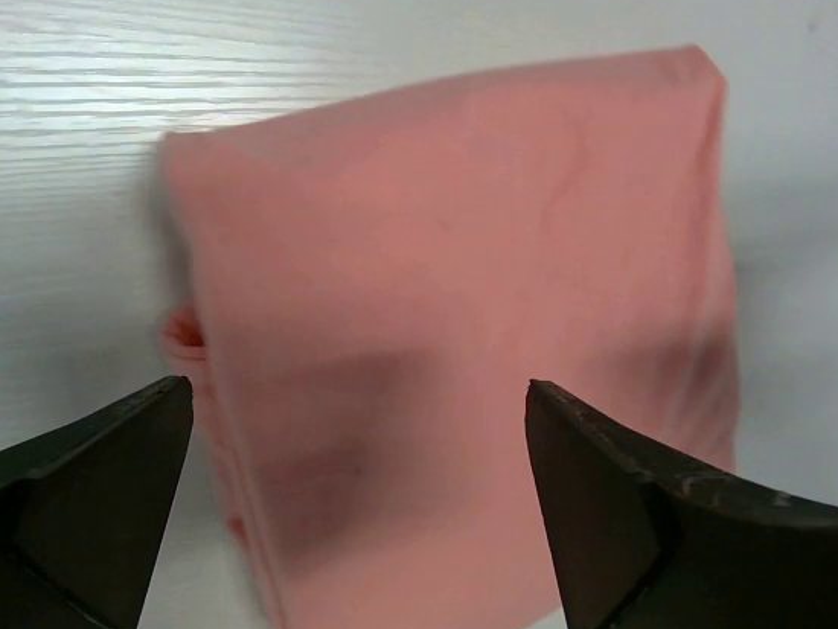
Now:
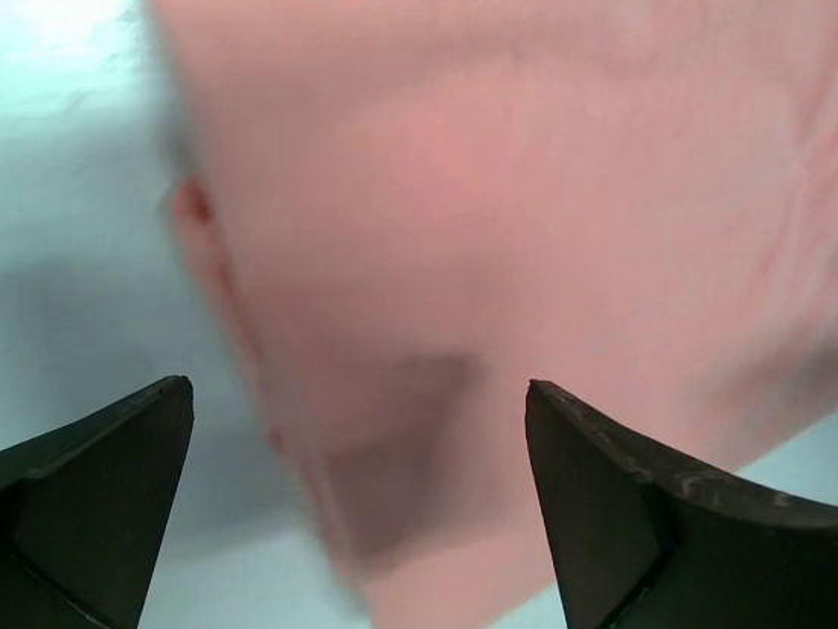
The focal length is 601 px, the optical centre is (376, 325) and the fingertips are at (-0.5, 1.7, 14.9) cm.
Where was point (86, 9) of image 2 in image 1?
[102, 183]
